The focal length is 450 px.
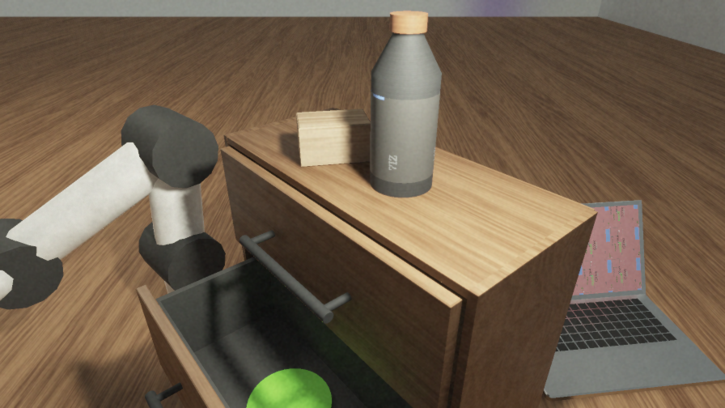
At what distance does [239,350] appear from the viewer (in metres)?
0.611

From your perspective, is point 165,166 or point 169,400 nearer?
point 165,166

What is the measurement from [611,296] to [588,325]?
0.117 metres

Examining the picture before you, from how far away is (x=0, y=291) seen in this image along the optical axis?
25.70 inches

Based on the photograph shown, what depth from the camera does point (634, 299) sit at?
0.907 meters

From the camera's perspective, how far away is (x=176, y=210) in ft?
2.380

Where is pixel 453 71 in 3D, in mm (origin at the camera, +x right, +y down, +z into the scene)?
(539, -783, 2637)

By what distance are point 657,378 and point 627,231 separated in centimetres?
29.6

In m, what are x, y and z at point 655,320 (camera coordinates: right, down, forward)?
(0.562, 0.224, 0.854)

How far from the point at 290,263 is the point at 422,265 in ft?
0.653

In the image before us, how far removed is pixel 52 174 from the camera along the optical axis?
4.721ft

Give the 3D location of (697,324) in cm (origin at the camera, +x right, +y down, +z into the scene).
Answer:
(65.1, 23.3, 86.4)

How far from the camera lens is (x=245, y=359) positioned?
59.9 centimetres

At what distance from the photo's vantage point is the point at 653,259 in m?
1.044

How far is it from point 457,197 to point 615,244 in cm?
67.4

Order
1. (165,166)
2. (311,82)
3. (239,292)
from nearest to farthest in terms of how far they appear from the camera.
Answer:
1. (239,292)
2. (165,166)
3. (311,82)

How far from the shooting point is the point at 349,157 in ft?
1.517

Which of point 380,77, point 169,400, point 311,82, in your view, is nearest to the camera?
point 380,77

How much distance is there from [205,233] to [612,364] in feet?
2.436

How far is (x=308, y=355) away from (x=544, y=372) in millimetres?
298

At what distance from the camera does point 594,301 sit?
90.2cm

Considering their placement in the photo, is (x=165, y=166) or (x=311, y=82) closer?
(x=165, y=166)

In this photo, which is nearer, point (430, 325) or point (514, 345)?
point (430, 325)
